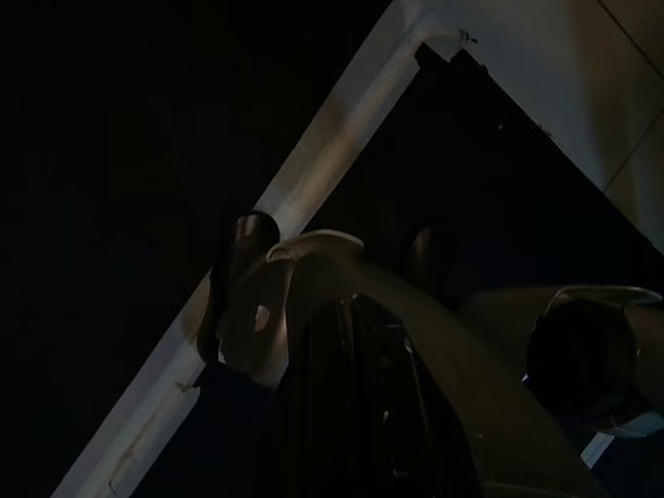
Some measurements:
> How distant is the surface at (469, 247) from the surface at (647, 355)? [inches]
roughly 17.9 in
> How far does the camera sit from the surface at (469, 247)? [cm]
The surface at (469, 247) sits about 78.0 cm away.
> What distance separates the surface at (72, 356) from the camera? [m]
The surface at (72, 356) sits about 0.664 m away.
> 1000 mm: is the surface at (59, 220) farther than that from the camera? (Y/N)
N
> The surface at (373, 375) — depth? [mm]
Its depth is about 81 mm.
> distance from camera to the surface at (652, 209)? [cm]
Roughly 86.6 cm.
